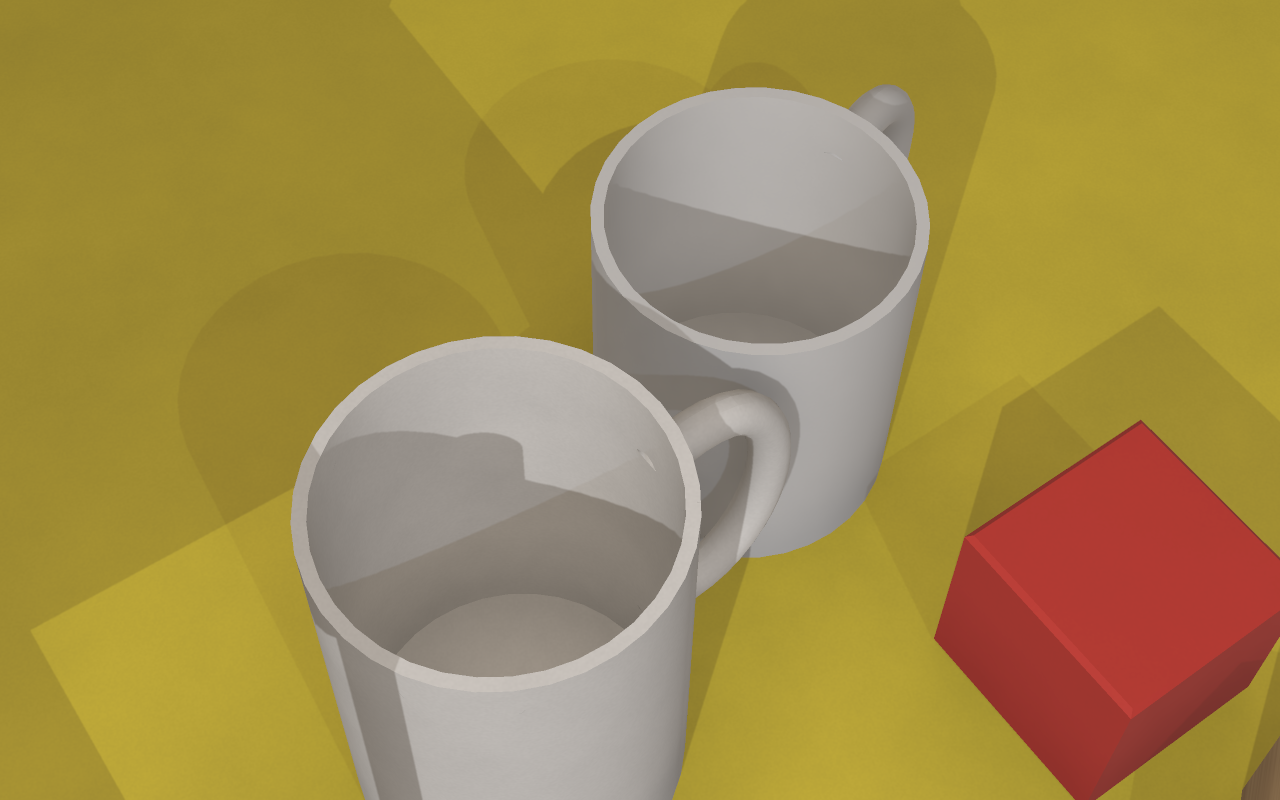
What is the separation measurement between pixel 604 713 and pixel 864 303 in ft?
0.533

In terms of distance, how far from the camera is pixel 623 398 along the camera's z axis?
40.2cm

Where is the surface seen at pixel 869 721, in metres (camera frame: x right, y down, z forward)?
(0.056, 0.078, 0.480)

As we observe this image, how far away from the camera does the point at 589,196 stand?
0.568m

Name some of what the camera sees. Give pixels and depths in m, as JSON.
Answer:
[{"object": "block", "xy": [1112, 610], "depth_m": 0.436}]

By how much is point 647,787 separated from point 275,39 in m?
0.277

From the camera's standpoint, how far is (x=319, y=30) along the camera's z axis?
0.602 meters

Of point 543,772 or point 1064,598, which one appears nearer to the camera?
point 543,772

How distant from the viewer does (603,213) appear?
449 mm

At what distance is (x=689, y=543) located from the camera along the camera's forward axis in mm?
379

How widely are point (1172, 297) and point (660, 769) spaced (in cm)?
21.3

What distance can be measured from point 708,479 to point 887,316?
6.6 cm

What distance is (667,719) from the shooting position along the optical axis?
42.0 centimetres

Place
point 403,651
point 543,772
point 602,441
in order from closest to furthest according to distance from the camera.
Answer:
point 543,772
point 602,441
point 403,651

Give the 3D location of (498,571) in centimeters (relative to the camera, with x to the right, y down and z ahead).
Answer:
(-3.4, 4.2, 48.3)

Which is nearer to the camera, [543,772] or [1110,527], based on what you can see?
[543,772]

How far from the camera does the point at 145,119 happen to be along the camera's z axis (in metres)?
0.582

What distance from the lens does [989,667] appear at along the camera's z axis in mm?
472
